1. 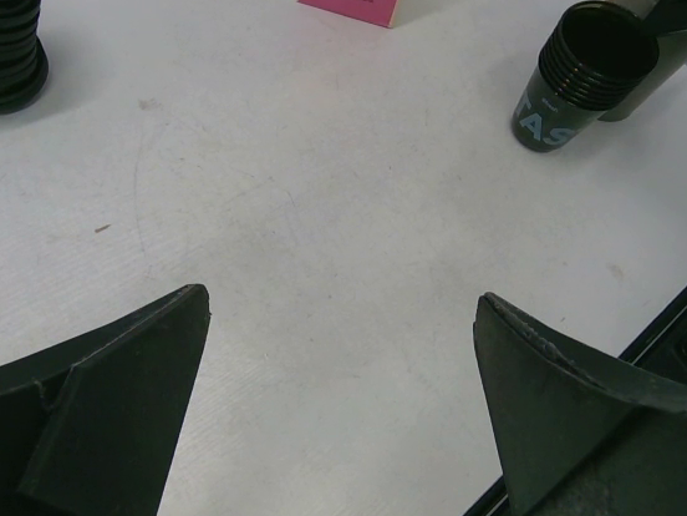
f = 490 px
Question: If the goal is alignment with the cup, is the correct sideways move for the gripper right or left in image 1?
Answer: right

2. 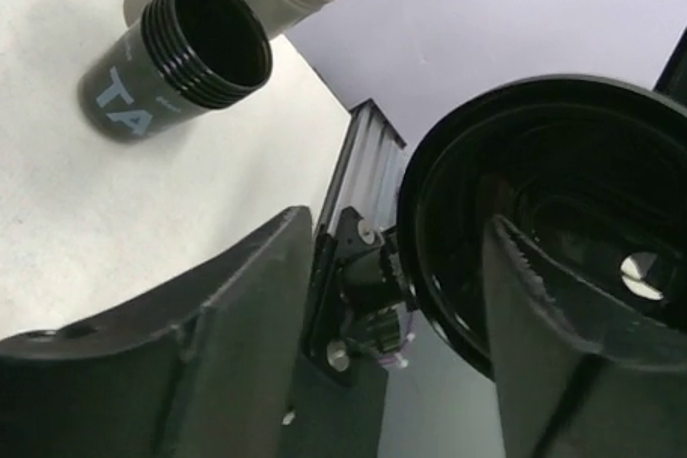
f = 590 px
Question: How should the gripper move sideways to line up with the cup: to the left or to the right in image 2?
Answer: left

